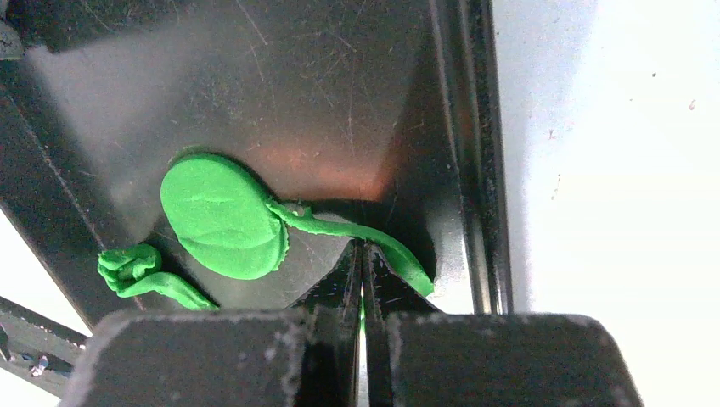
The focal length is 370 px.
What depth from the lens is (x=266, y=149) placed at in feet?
0.479

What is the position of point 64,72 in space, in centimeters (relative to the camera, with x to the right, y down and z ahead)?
(-13.4, -5.9, 16.2)

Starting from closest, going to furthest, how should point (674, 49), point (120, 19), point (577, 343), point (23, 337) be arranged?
1. point (577, 343)
2. point (674, 49)
3. point (120, 19)
4. point (23, 337)

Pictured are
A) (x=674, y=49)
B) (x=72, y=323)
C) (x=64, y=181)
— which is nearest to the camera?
(x=674, y=49)

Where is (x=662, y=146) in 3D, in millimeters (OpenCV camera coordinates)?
(84, -16, 102)

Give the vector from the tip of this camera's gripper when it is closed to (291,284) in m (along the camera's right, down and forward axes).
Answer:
(-0.034, 0.021, 0.028)

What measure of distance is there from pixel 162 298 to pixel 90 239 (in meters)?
0.054

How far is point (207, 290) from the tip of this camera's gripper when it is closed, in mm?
107

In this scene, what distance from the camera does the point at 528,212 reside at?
123mm

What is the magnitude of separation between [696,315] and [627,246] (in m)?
0.035

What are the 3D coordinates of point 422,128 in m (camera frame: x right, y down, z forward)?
(0.020, -0.025, 0.121)

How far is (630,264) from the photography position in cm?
12.0

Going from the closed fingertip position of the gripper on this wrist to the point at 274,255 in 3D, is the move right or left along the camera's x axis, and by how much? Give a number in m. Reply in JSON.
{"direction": "left", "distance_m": 0.040}

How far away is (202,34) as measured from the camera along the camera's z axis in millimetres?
131

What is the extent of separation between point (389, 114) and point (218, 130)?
73mm

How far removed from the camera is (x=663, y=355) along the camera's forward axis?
5.20 inches

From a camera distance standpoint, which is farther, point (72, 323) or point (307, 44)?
point (72, 323)

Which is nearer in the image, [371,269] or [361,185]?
[371,269]

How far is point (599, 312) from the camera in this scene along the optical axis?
13.3 cm

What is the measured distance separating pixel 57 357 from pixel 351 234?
14.03 inches

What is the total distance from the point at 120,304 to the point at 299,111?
189 millimetres

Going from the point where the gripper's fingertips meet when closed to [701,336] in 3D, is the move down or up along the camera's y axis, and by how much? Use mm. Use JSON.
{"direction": "down", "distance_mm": 27}

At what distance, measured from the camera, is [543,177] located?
0.116 m

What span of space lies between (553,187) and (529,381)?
0.100 metres

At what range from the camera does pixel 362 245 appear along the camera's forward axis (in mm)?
136

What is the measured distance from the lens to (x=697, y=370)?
0.131 meters
